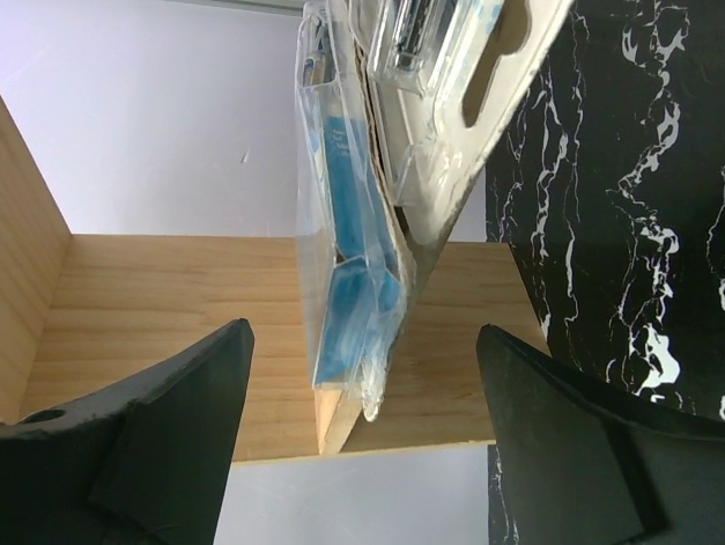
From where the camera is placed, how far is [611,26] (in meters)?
0.339

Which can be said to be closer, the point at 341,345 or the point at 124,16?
the point at 341,345

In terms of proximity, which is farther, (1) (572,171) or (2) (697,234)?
(1) (572,171)

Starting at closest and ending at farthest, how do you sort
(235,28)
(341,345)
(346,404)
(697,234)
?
(341,345)
(346,404)
(697,234)
(235,28)

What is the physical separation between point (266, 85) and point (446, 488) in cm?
55.1

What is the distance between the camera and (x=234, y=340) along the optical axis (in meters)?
0.130

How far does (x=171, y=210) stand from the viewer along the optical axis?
514 millimetres

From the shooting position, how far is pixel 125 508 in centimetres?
7.4

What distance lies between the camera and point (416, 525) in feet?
1.865

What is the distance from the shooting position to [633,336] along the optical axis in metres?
0.315

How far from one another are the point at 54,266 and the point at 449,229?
0.370m

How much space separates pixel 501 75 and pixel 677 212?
272 mm

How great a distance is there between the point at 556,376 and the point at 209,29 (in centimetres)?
57.2

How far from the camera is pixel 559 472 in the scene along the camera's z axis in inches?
3.35

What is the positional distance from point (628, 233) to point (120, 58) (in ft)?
1.768

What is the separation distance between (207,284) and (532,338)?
29.3 cm

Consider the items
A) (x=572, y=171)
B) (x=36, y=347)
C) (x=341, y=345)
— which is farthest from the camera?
(x=572, y=171)

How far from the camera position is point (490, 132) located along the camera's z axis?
77 millimetres

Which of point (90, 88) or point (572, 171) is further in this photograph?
point (90, 88)

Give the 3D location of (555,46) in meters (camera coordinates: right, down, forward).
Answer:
(0.173, -0.202, 0.403)

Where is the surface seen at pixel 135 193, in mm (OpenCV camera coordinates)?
(-253, -88, 506)

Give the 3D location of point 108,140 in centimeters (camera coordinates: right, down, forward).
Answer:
(-28.2, -14.6, 50.1)

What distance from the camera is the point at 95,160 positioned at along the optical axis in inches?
19.58
